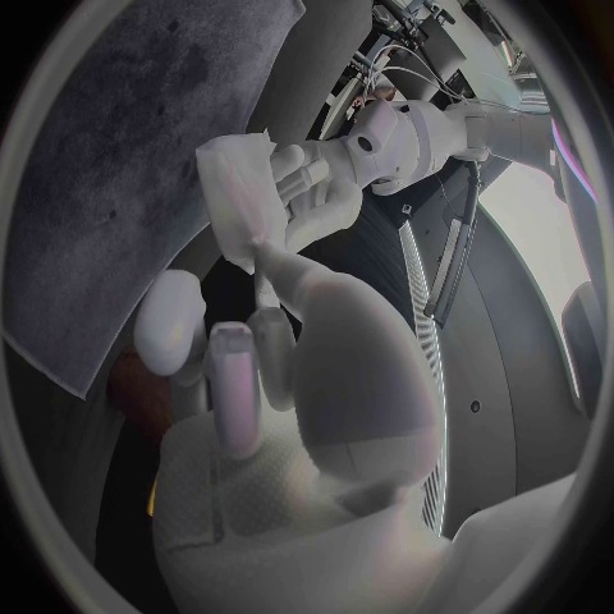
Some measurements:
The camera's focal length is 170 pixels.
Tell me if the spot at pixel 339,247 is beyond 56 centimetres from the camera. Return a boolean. True
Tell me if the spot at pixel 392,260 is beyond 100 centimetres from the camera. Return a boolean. True
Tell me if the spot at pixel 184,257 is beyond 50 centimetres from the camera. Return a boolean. False
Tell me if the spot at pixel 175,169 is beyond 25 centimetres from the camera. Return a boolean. False
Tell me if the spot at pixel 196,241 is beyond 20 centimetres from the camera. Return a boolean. True
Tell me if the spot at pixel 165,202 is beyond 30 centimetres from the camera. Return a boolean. False
